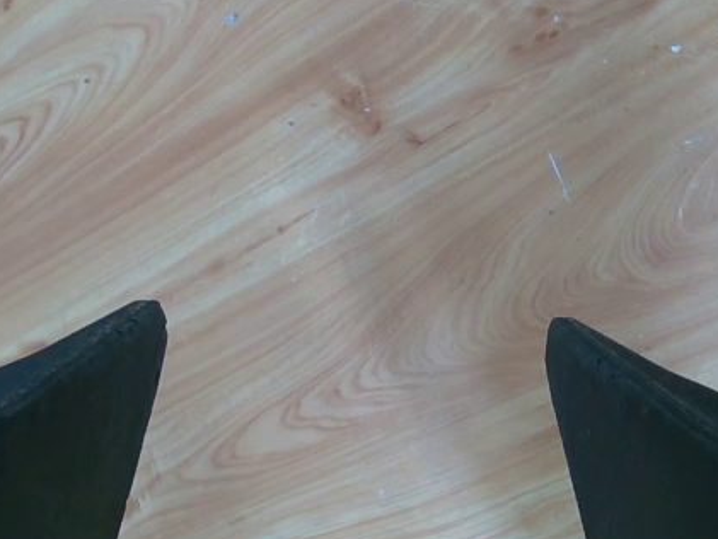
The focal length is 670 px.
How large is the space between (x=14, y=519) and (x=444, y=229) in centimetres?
23.4

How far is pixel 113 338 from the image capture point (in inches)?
4.77

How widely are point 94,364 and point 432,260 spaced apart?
0.207m

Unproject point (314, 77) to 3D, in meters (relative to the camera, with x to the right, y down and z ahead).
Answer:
(-0.021, -0.092, 0.315)

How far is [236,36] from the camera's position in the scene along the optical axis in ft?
1.063

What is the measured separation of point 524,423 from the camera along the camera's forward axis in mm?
294

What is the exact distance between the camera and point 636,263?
0.282 metres

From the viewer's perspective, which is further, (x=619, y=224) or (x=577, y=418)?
(x=619, y=224)

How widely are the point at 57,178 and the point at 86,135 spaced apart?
0.028 metres

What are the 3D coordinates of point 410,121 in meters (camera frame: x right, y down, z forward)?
(0.023, -0.068, 0.304)

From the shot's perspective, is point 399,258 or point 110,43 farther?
point 110,43

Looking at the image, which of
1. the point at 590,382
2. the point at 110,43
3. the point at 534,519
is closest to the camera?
the point at 590,382

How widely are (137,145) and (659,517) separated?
1.004ft

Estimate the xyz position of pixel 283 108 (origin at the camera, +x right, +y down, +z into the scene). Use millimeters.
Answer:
(-36, -78, 319)

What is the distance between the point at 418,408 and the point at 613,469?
0.198m

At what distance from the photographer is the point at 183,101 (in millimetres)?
332

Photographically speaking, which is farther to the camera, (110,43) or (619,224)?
(110,43)

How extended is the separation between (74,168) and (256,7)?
12.8cm

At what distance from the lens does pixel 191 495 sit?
334mm

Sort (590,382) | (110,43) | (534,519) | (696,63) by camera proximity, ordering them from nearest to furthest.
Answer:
(590,382)
(696,63)
(534,519)
(110,43)

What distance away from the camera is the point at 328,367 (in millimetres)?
316

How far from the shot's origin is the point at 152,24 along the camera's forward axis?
1.099 feet

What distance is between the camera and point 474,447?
0.300 metres
